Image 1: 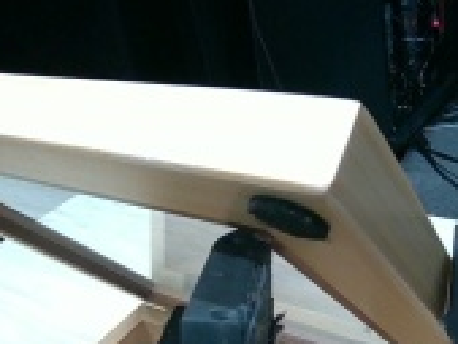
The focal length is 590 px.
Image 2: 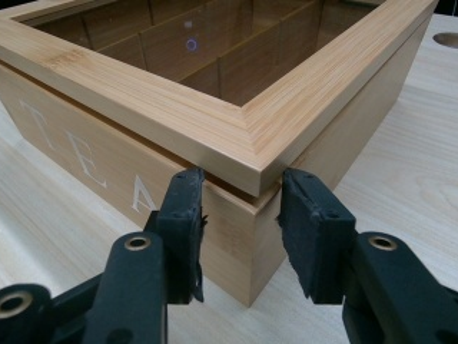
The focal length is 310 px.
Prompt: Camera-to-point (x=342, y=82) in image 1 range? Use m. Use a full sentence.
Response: The distance from the camera to point (x=342, y=82) in image 1 is 1.76 meters.

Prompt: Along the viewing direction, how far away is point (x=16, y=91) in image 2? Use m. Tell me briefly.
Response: Point (x=16, y=91) in image 2 sits 0.19 meters from the camera.

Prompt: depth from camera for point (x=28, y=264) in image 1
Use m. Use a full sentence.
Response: From the lens, point (x=28, y=264) in image 1 is about 0.58 meters away.

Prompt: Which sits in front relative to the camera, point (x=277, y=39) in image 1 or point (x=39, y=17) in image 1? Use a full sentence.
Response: In the comparison between point (x=277, y=39) in image 1 and point (x=39, y=17) in image 1, the closer to the camera is point (x=39, y=17) in image 1.

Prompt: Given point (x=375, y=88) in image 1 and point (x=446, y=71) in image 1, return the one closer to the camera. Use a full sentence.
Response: Of point (x=375, y=88) in image 1 and point (x=446, y=71) in image 1, the shallower in depth is point (x=375, y=88) in image 1.

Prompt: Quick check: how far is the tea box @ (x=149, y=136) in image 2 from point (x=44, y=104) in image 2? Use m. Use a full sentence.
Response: The tea box @ (x=149, y=136) in image 2 and point (x=44, y=104) in image 2 are 0.11 meters apart.

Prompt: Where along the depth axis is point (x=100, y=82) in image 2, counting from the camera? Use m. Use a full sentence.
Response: The distance from the camera to point (x=100, y=82) in image 2 is 0.12 meters.

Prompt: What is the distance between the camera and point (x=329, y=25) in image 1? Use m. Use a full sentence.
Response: Looking through the camera, point (x=329, y=25) in image 1 is about 1.68 meters away.

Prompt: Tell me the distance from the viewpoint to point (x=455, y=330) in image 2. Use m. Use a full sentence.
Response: The photo places point (x=455, y=330) in image 2 at a depth of 0.05 meters.

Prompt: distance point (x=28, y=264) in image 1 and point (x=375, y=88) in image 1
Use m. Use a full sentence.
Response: Point (x=28, y=264) in image 1 and point (x=375, y=88) in image 1 sit about 1.38 meters from each other.

